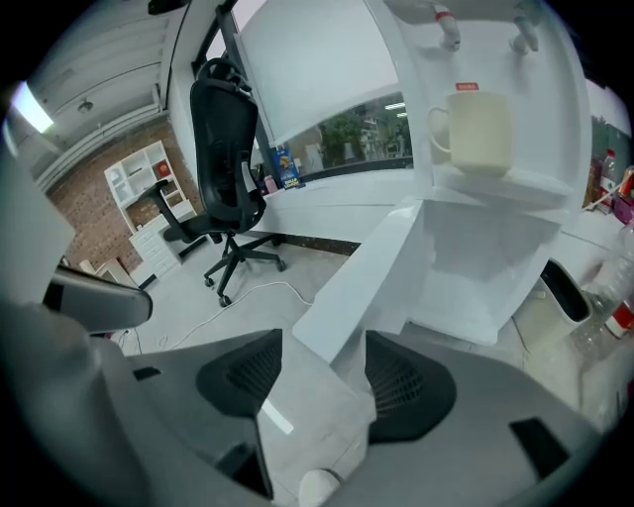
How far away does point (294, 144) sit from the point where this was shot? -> 101.3cm
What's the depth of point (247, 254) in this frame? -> 93.4cm
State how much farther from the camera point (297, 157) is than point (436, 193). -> 89.6cm
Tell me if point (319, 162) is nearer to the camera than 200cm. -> yep
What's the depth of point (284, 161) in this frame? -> 92.7cm
